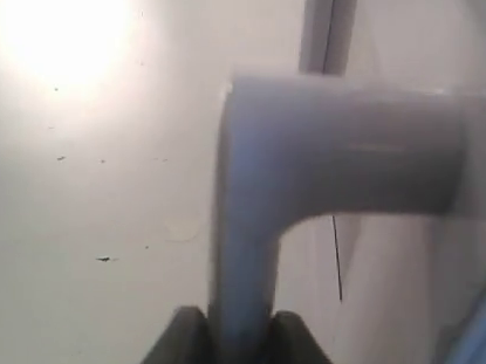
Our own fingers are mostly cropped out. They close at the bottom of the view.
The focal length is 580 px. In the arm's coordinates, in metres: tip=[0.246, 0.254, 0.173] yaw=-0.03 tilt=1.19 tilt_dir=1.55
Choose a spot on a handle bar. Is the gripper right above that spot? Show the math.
Handle bar: at (244, 283)
Where the gripper would land: (233, 353)
Error right in the image ≈ 0.001 m
Error up in the image ≈ 0.000 m
Image right, in the arm's axes = (cos(yaw), sin(yaw)) = (cos(-0.03), sin(-0.03)) = (1.000, -0.030)
Image up, in the arm's axes = (-sin(yaw), cos(yaw)) = (0.030, 1.000)
Move = error right × image right + error up × image up = 0.001 × (1.000, -0.030) + 0.000 × (0.030, 1.000) = (0.001, 0.000) m
New position = tip + move = (0.246, 0.254) + (0.001, 0.000) = (0.247, 0.254) m
Distance to move = √(0.001² + 0.000²) = 0.001 m
Lined up (within 0.02 m)? 0.001 < 0.02, so yes
